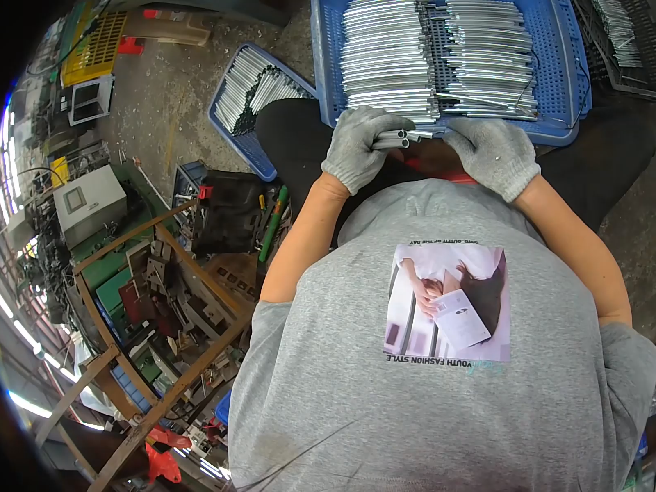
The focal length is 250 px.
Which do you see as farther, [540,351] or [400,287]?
[400,287]

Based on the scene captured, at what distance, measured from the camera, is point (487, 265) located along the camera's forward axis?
0.167 m

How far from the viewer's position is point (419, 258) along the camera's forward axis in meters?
0.195

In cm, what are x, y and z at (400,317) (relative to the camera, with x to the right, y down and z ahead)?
(5.3, 5.3, 17.7)

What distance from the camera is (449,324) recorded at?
0.500ft

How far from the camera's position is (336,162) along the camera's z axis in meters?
0.302

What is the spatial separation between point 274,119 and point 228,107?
53.7 centimetres

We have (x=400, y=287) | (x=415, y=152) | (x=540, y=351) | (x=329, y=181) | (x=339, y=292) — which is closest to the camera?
(x=540, y=351)

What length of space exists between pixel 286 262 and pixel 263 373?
6.03 inches

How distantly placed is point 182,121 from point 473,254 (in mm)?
1506

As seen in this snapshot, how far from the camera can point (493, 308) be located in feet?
0.486

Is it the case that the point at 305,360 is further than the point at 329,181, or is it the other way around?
the point at 329,181

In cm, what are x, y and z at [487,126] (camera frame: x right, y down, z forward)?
(16.0, -12.6, 20.2)

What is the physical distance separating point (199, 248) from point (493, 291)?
51.22 inches

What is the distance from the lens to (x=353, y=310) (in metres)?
0.194

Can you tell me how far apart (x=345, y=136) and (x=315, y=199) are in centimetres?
9.1

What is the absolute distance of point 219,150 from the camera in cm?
105.9

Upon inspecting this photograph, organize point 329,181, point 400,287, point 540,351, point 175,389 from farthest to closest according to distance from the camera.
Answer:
point 175,389 > point 329,181 > point 400,287 > point 540,351

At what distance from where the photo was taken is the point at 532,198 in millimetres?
192

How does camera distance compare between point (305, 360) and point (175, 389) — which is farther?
point (175, 389)

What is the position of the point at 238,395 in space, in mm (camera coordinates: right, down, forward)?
(-96, 147, 211)

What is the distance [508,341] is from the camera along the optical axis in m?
0.131

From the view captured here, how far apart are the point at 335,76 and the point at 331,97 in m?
0.042
